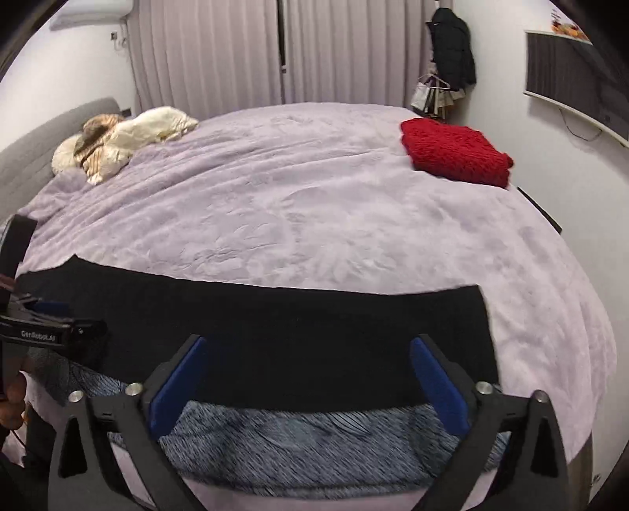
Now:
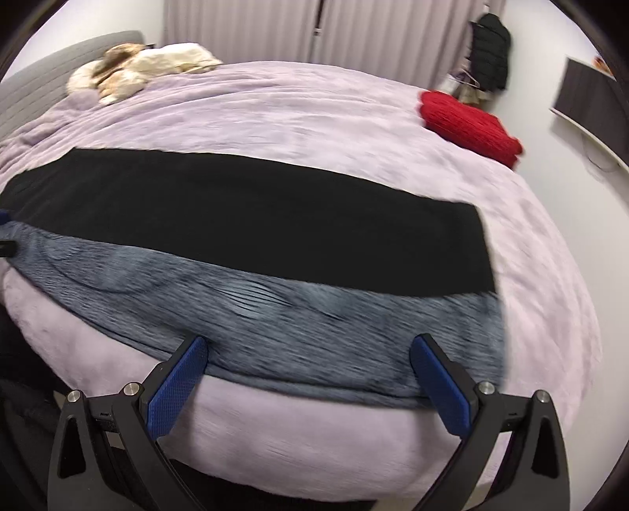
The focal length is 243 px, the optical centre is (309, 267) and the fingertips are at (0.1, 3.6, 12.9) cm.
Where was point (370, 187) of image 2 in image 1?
[376, 298]
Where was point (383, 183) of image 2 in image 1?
[385, 285]
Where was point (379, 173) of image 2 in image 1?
[380, 261]
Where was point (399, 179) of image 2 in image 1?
[401, 263]
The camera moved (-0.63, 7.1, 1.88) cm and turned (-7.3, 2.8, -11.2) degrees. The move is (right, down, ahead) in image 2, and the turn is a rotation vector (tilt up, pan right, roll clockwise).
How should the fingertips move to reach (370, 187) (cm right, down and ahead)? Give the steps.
Match in image 1: (376, 298)
Lens distortion: too large to triangulate
Estimated depth: about 16.9 cm
Right of the camera: about 4.5 cm
Down from the camera: about -6.0 cm
From the fingertips = (right, down, depth) - fingertips = (4.5, -6.0, 16.9) - (0.1, 3.6, 12.9) = (4.4, -9.6, 4.0) cm
Is that point where the fingertips would close? no
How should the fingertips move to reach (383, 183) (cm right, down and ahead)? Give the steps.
Match in image 1: (385, 285)
Lens distortion: too large to triangulate
Estimated depth: about 21.7 cm
Right of the camera: about 7.2 cm
Down from the camera: about -8.2 cm
From the fingertips = (right, down, depth) - fingertips = (7.2, -8.2, 21.7) - (0.1, 3.6, 12.9) = (7.1, -11.8, 8.8) cm
Is that point where the fingertips would close? no
